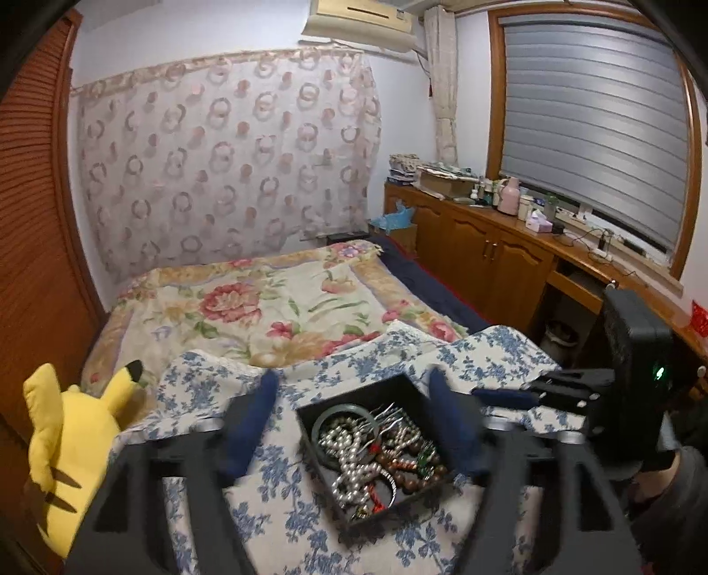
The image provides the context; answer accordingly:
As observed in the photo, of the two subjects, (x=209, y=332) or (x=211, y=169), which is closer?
(x=209, y=332)

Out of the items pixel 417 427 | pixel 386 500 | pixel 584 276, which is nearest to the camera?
pixel 386 500

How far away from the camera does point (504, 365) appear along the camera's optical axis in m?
0.376

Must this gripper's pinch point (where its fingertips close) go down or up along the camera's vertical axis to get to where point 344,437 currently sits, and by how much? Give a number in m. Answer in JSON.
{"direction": "down", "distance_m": 0.108}

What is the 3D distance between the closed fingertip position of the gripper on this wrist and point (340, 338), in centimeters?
71.7

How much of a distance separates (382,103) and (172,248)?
199.0 centimetres

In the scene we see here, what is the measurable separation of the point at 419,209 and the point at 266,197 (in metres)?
1.121

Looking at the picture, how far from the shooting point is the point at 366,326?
0.899 metres

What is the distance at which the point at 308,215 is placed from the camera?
202.8 centimetres

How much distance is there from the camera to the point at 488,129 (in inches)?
59.86

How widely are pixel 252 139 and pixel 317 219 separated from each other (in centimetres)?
81.1

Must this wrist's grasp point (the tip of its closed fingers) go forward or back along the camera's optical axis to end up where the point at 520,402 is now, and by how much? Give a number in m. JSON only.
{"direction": "forward", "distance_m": 0.046}

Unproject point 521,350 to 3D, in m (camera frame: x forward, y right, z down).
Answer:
(0.405, 0.294, 0.086)

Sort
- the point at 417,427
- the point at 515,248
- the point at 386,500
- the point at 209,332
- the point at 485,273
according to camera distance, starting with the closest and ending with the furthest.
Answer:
the point at 386,500 → the point at 417,427 → the point at 209,332 → the point at 515,248 → the point at 485,273

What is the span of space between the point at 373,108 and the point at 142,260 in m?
2.125

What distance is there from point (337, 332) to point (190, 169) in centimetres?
157.6

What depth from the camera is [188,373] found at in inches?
23.04

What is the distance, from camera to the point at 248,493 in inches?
8.37

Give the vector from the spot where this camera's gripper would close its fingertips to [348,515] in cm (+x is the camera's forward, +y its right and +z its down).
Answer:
(7.2, -0.4, 17.1)

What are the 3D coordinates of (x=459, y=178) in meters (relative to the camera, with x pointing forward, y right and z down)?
(1.536, 0.686, -0.786)

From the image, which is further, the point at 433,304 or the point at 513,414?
the point at 433,304

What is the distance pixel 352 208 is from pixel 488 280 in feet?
4.008

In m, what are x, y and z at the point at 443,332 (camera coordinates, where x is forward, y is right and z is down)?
(0.865, 0.299, 0.105)

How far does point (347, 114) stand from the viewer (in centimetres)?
171.0

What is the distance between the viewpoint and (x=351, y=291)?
3.597 feet

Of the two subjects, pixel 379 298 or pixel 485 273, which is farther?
pixel 485 273

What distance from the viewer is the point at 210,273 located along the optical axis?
1186 mm
